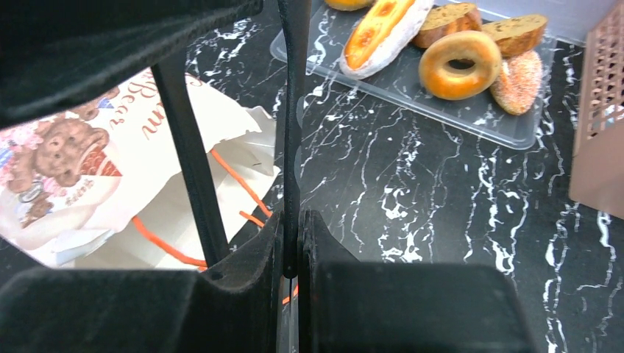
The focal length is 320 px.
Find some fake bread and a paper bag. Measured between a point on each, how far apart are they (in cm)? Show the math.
Fake bread: at (386, 29), depth ≈ 41.8 cm
Paper bag: at (90, 163), depth ≈ 26.7 cm
Gap in the image plane ≈ 34.0 cm
Depth gap = 41.8 - 26.7 = 15.1 cm
Distance = sqrt(gap in the image plane^2 + depth gap^2) = sqrt(34.0^2 + 15.1^2) = 37.2 cm
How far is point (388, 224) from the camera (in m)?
0.37
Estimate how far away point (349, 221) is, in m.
0.37
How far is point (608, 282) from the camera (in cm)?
34.7
